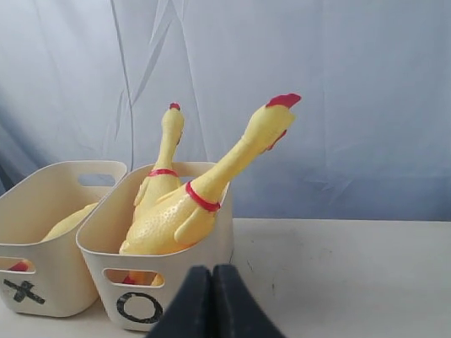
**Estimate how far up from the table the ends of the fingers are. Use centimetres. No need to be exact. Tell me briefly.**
I'd estimate 35cm.

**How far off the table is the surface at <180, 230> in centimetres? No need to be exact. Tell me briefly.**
Its height is 17cm.

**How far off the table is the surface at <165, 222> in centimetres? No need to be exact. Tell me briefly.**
Its height is 17cm.

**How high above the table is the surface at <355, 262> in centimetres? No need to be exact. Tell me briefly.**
Its height is 0cm.

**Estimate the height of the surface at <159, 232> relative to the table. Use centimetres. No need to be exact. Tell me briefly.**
It's 16cm up.

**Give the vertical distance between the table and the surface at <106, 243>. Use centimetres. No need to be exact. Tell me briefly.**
Its height is 10cm.

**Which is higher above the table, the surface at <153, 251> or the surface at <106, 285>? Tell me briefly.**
It's the surface at <153, 251>.

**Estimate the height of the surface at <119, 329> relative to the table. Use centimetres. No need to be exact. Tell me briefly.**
It's 0cm up.

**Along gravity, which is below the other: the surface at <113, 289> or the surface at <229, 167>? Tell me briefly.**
It's the surface at <113, 289>.

